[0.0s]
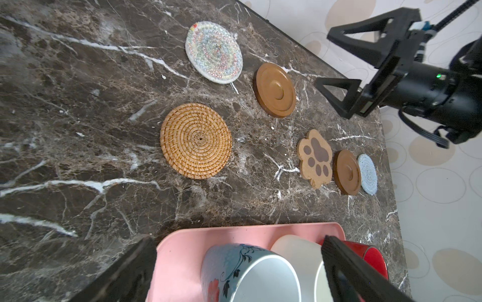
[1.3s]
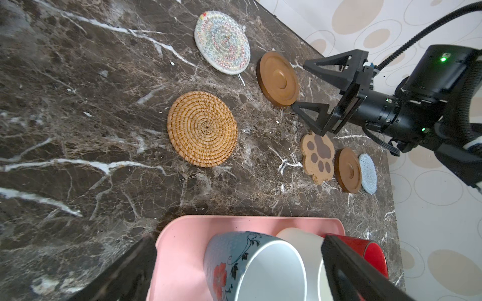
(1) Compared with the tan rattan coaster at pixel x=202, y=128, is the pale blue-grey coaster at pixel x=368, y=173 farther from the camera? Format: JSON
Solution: {"answer": true}
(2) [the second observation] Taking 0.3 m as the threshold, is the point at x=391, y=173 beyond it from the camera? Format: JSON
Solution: {"answer": true}
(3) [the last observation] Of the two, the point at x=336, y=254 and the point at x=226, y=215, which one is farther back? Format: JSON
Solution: {"answer": "point at x=226, y=215"}
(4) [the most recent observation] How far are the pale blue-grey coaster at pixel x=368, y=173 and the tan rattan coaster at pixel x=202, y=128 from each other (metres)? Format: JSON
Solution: {"answer_m": 0.505}
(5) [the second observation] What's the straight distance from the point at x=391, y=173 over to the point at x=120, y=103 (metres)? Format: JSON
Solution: {"answer_m": 0.865}
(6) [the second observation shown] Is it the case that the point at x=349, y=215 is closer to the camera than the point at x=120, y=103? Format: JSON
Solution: {"answer": false}
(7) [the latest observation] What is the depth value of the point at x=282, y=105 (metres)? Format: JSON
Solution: {"answer_m": 0.341}
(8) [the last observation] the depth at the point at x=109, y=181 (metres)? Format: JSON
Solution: {"answer_m": 0.183}
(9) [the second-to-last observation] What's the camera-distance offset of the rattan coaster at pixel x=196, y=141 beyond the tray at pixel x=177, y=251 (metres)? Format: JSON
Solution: {"answer_m": 0.038}
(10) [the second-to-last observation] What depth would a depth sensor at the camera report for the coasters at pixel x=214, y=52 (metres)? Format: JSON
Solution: {"answer_m": 0.290}
